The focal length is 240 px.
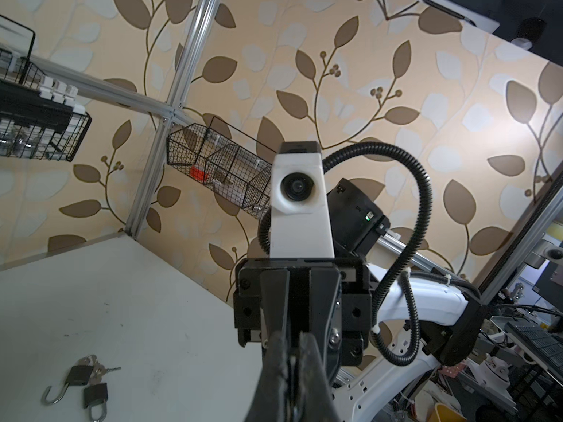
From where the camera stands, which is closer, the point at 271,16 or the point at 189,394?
the point at 189,394

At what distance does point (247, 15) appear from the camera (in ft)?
2.331

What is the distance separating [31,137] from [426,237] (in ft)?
2.721

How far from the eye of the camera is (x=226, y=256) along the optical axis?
83.6cm

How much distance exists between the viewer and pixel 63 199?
645 mm

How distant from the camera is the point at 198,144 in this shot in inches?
30.34

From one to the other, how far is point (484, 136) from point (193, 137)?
806 mm

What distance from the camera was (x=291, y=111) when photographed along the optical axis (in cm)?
70.9

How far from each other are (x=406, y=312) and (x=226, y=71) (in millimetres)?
753

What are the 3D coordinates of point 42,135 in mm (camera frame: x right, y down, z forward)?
(-353, -105, 382)

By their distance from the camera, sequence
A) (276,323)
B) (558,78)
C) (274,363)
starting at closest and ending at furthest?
(274,363), (276,323), (558,78)

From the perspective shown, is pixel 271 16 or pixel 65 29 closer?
pixel 65 29

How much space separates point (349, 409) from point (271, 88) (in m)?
0.739

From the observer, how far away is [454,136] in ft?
1.978

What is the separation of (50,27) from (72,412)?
2.042ft

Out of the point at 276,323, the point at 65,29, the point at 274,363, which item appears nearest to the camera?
the point at 274,363

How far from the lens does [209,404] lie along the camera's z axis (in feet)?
1.662

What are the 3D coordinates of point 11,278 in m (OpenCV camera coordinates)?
(-0.573, 0.135, 0.554)

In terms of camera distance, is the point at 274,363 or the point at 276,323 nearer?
the point at 274,363

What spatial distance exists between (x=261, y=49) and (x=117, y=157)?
1.667 ft

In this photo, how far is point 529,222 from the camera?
566mm

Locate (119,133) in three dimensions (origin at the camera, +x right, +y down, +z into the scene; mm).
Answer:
(-440, -198, 690)

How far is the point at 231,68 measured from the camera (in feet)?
2.433
